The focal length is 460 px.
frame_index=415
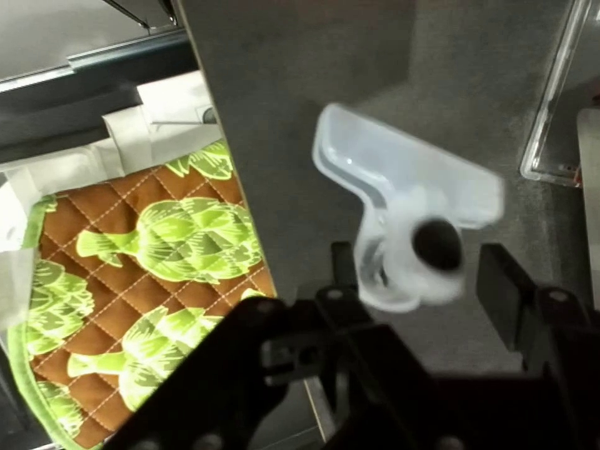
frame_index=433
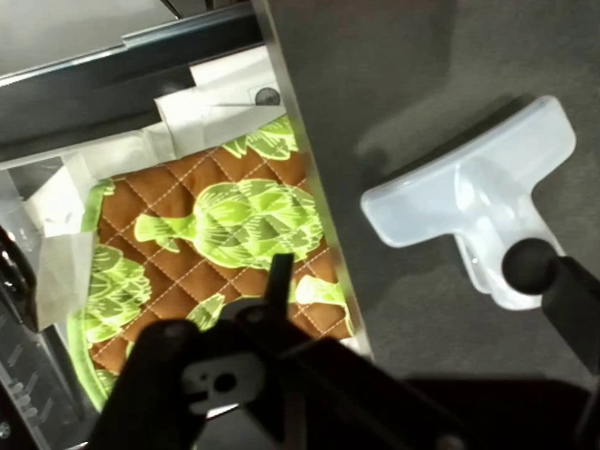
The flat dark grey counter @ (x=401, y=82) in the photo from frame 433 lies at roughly 17.9 centimeters from the camera.
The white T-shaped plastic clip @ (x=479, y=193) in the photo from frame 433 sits 17.1 centimeters from the camera.
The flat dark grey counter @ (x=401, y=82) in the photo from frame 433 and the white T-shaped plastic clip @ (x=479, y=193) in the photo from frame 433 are 5.4 centimeters apart.
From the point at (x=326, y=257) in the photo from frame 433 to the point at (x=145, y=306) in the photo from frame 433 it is 10.8 centimeters.
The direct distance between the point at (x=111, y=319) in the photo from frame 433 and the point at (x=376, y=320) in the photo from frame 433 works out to 15.3 centimeters.
